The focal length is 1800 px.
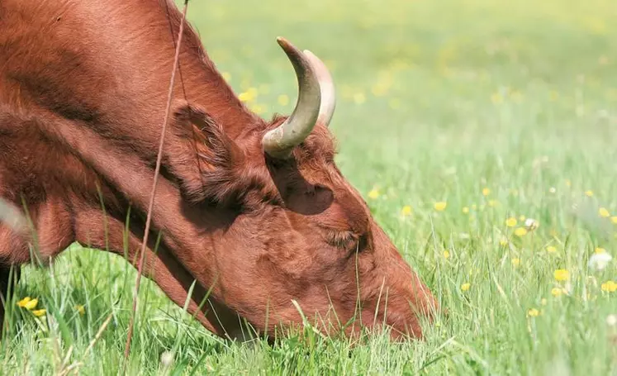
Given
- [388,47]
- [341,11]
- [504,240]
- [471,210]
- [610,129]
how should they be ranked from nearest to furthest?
[504,240] < [471,210] < [610,129] < [388,47] < [341,11]

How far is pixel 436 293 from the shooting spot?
812cm

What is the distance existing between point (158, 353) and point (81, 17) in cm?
143

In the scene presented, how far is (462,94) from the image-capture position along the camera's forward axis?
29.7 metres

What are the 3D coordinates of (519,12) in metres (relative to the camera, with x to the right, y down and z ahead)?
(6.17, -5.11, 52.53)

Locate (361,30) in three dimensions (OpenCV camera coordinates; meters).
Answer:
(1.38, -4.11, 46.97)

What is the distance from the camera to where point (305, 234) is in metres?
7.34

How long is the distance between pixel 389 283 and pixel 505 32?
36783mm

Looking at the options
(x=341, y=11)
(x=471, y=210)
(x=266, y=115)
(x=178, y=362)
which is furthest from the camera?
(x=341, y=11)

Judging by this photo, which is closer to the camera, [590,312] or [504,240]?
[590,312]

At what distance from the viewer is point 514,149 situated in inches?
601

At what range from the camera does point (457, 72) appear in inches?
1368

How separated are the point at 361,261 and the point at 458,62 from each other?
30220 mm

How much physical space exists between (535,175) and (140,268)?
6563 mm

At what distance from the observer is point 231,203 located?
7309 mm

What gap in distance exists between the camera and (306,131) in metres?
6.91

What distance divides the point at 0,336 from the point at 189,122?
1.87m

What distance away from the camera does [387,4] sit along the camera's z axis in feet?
190

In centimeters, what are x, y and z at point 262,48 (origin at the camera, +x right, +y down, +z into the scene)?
(-101, -304, 3928)

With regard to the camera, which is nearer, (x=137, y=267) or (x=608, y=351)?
(x=608, y=351)

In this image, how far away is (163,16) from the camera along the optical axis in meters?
7.65

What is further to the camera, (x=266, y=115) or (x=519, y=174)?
(x=266, y=115)

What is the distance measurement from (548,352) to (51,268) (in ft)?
9.30
